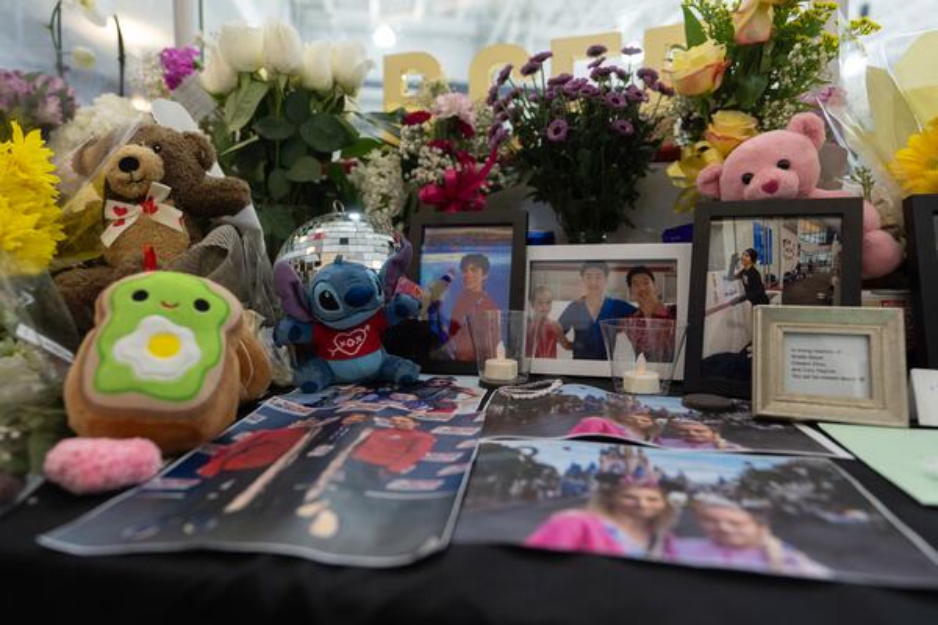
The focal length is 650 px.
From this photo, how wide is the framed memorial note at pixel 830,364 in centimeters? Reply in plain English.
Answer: Side to side, the width of the framed memorial note at pixel 830,364 is about 17.5 cm.
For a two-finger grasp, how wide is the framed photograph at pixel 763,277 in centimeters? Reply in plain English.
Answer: The estimated width of the framed photograph at pixel 763,277 is 24.7 cm.
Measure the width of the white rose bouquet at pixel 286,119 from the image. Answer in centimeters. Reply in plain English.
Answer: The span of the white rose bouquet at pixel 286,119 from edge to edge is 25.0 cm.
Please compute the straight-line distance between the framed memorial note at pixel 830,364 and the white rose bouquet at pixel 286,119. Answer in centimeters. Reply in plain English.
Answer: The framed memorial note at pixel 830,364 and the white rose bouquet at pixel 286,119 sit about 92.6 cm from each other.
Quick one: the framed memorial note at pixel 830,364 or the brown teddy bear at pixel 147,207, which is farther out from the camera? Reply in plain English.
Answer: Ranking the brown teddy bear at pixel 147,207 and the framed memorial note at pixel 830,364 by depth, the farther comes out as the brown teddy bear.
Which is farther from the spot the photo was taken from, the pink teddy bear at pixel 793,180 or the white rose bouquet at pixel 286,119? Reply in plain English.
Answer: Of the pink teddy bear at pixel 793,180 and the white rose bouquet at pixel 286,119, the more distant from the viewpoint is the white rose bouquet.
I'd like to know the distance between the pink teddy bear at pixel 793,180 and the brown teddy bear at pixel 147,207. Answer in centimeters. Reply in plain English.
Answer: Between the pink teddy bear at pixel 793,180 and the brown teddy bear at pixel 147,207, the distance is 88.3 cm.
